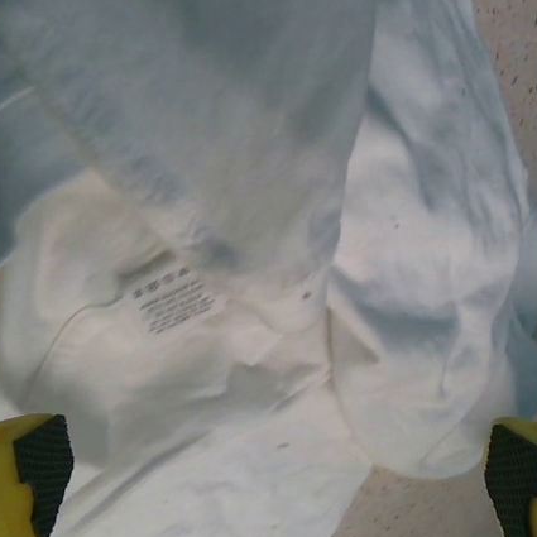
1. What is the separation between the fingertips and the collar label at pixel (172, 301), in inches?
Roughly 3.3 in.
